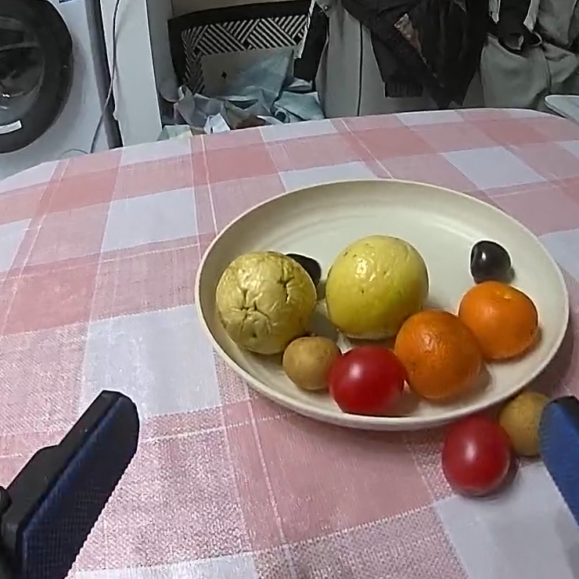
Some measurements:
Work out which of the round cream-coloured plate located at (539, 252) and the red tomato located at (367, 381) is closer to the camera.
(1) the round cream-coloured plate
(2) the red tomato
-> (2)
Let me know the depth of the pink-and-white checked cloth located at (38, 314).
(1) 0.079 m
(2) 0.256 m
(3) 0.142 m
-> (2)
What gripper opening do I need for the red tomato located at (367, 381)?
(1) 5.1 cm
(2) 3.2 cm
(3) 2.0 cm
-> (2)
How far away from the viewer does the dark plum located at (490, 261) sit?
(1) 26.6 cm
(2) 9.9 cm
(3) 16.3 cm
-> (1)
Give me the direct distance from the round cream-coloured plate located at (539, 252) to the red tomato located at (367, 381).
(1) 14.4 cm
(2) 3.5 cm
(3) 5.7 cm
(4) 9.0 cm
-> (1)
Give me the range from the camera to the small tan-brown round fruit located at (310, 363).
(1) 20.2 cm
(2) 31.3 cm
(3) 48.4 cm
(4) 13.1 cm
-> (1)
